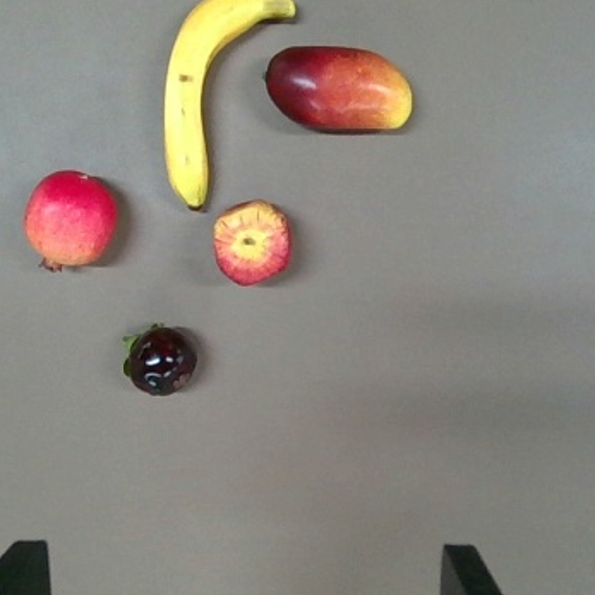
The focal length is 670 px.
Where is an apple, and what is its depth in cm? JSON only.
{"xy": [249, 242], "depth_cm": 54.0}
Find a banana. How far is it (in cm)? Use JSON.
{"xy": [192, 90], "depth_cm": 54.8}
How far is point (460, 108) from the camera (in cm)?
57.9
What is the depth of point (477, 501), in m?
0.637
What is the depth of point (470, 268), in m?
0.602
